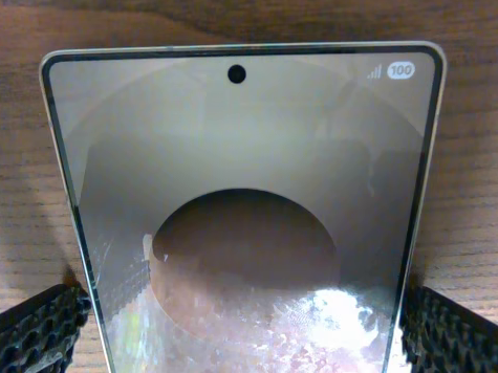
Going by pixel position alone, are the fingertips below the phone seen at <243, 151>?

yes

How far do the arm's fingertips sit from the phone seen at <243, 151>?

~46 millimeters

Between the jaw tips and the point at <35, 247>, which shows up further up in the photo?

the point at <35, 247>

